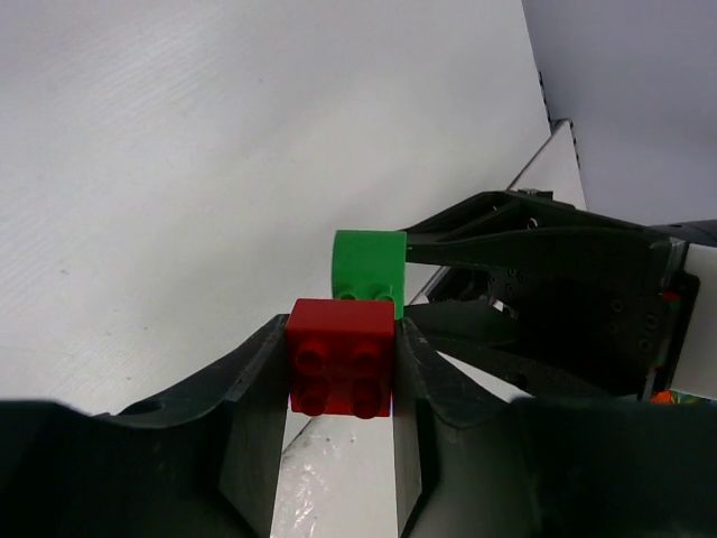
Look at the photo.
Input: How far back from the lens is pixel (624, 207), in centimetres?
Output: About 72.6 cm.
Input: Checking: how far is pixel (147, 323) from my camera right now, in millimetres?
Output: Around 327 mm.
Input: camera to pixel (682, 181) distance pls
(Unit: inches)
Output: Close to 25.0 in.
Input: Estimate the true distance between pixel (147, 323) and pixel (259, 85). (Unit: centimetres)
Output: Straight line: 20.5 cm.
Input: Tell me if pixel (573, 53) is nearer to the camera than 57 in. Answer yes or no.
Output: yes
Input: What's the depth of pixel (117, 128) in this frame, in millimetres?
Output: Maybe 291 mm.
